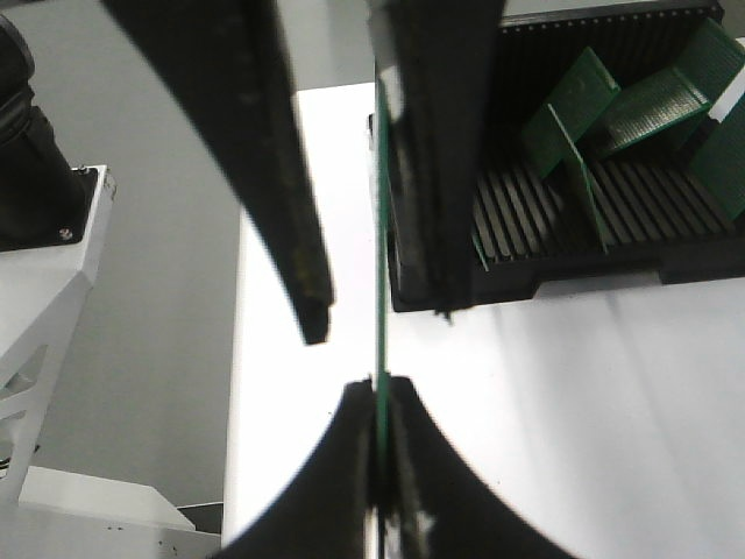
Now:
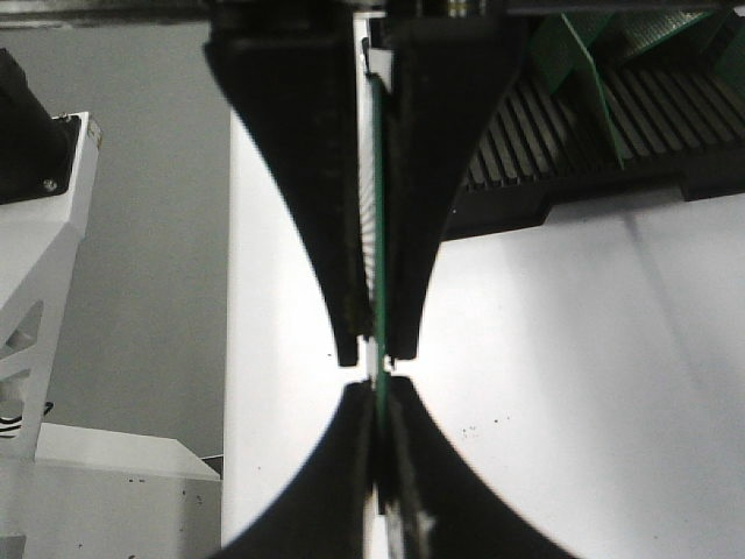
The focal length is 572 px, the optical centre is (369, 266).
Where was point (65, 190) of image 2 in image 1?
[80, 239]
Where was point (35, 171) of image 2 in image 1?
[53, 220]
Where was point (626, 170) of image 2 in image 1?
[609, 254]
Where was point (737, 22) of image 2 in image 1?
[710, 125]
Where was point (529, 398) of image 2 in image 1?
[516, 465]
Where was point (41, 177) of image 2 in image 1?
[58, 226]
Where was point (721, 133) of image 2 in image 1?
[694, 225]
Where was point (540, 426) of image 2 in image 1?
[527, 493]
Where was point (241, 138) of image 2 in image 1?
hidden
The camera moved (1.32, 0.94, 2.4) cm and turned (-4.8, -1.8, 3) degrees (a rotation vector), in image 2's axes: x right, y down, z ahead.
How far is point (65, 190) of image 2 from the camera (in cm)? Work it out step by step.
In image 1: (80, 239)
Lens distortion: small
Without the rotation = (80, 239) rotated by (4.8, 1.8, -3) degrees = (98, 206)
Parallax in x = 98 - 65 = 33 px
Pixels from centre = 98 - 369 = -271 px
Depth = (focal length × move right - pixels from centre × move ahead) / parallax = (572 × 1.32 - (-271) × 2.4) / 33 = (755.04 - (-650.4)) / 33 = 1405.44 / 33 = 42.6 cm
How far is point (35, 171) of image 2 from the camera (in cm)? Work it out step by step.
In image 1: (53, 220)
Lens distortion: small
Without the rotation = (53, 220) rotated by (4.8, 1.8, -3) degrees = (70, 189)
Parallax in x = 70 - 35 = 35 px
Pixels from centre = 70 - 369 = -299 px
Depth = (focal length × move right - pixels from centre × move ahead) / parallax = (572 × 1.32 - (-299) × 2.4) / 35 = (755.04 - (-717.6)) / 35 = 1472.64 / 35 = 42.1 cm
